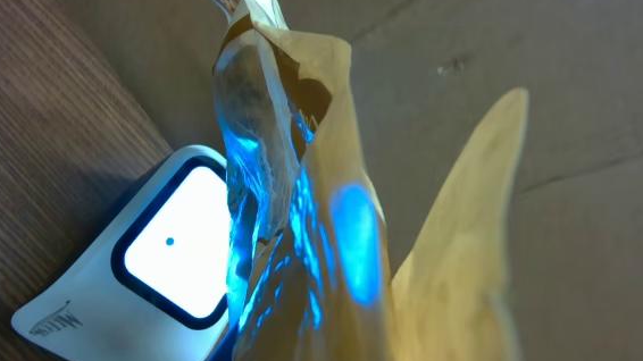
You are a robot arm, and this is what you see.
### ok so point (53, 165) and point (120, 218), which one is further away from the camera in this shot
Point (53, 165).

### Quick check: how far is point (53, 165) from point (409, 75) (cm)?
approx 23.6 cm

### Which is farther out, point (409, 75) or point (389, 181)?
Probably point (389, 181).

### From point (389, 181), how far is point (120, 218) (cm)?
18.0 cm or so.

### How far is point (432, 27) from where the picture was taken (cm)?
Roughly 22.5 cm from the viewpoint.

